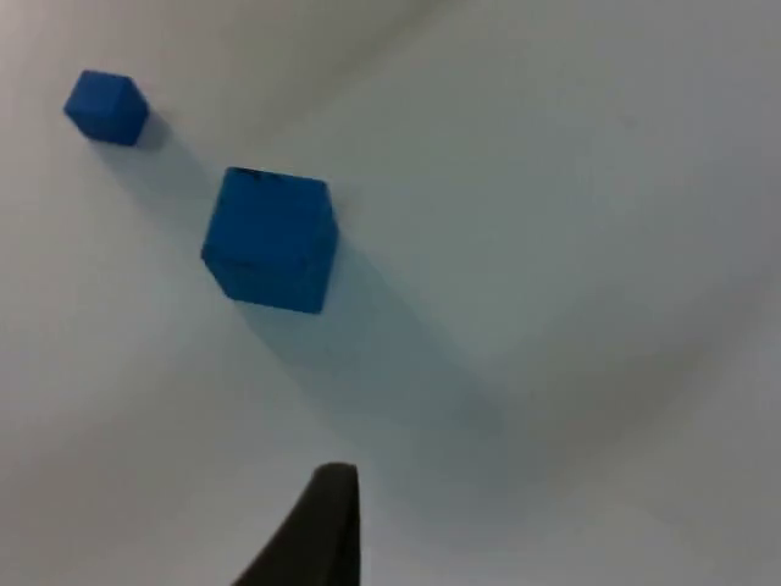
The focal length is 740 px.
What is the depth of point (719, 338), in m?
0.359
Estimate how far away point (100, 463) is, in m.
0.352
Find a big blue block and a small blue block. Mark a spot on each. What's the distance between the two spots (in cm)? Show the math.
Big blue block: pixel (270, 247), depth ≈ 33.8 cm
Small blue block: pixel (106, 106), depth ≈ 40.2 cm
Offset in the image plane ≈ 12.6 cm
Depth offset = 40.2 - 33.8 = 6.4 cm
Total distance = sqrt(offset in the image plane^2 + depth offset^2) = sqrt(12.6^2 + 6.4^2) = 14.1 cm
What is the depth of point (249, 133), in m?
0.422
